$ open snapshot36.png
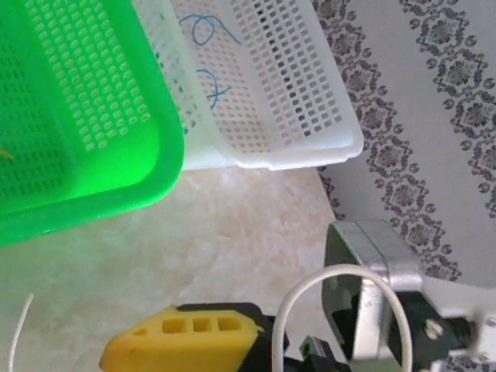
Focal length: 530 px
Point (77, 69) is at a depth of 436 millimetres.
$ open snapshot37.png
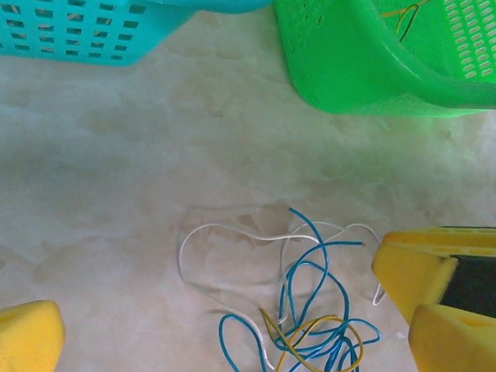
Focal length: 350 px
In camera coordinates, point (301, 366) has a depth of 207 millimetres.
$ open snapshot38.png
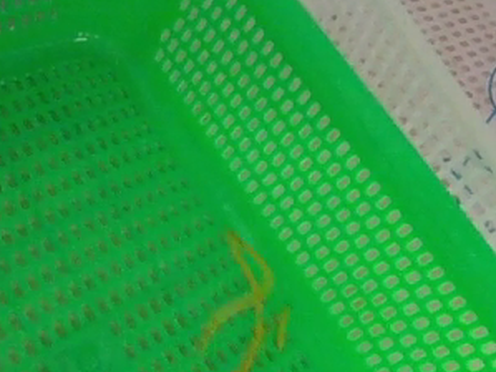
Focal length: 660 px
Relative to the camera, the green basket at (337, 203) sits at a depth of 298 millimetres.
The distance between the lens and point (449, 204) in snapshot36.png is 689 millimetres.
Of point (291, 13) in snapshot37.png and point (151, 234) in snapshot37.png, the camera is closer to point (151, 234) in snapshot37.png.
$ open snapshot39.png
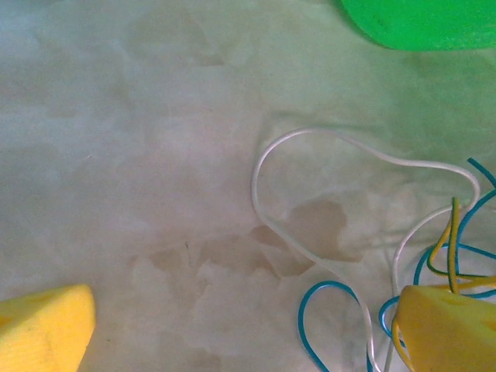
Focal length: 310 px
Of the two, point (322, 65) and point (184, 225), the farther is point (322, 65).
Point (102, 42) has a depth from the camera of 107 millimetres.
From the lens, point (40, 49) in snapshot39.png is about 101 millimetres away.
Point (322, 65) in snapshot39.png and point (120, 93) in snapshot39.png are 83 millimetres apart.
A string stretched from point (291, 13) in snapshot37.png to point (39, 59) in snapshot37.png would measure 157 millimetres.
